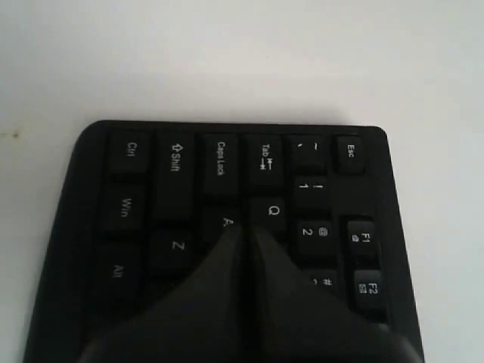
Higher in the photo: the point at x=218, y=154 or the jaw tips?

the point at x=218, y=154

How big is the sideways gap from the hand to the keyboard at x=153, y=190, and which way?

left by 3.7 cm

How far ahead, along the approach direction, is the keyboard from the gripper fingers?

about 3.9 cm

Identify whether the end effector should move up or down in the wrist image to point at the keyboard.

up

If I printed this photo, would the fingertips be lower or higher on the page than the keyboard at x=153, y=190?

lower

